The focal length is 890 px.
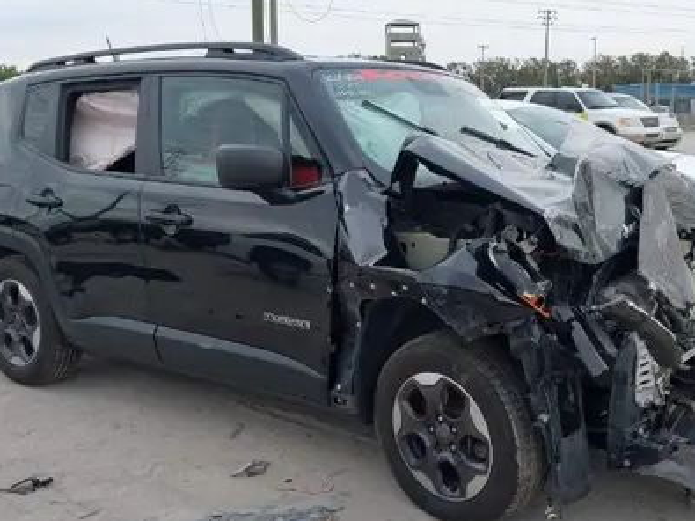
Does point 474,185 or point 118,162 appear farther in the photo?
point 118,162

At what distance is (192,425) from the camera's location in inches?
186

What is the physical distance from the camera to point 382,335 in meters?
3.66

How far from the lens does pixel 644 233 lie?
11.1 ft

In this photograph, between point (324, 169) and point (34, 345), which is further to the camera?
point (34, 345)

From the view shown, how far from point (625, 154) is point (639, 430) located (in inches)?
45.3

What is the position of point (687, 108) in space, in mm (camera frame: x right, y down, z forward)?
(16792, -7546, 43223)

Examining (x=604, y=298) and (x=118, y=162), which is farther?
(x=118, y=162)

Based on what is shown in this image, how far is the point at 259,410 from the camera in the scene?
4.88 metres

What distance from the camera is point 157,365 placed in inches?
182

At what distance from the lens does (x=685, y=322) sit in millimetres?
3526

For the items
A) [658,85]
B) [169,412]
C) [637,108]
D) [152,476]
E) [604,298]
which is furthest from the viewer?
[658,85]

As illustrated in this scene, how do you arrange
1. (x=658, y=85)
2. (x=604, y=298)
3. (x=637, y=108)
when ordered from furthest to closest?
(x=658, y=85)
(x=637, y=108)
(x=604, y=298)

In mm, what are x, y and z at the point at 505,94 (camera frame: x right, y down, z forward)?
(4014, -4211, 22464)

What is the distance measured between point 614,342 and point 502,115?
2224 millimetres

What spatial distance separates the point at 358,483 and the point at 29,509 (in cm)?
141

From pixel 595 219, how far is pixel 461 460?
1.05 m

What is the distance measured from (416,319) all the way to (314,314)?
0.44 metres

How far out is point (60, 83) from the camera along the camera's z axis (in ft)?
16.8

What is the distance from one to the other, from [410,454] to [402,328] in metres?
0.52

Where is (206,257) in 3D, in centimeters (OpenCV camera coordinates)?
(-65, -1, 415)

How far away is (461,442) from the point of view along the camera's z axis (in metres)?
3.39

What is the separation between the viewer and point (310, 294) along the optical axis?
3776 millimetres
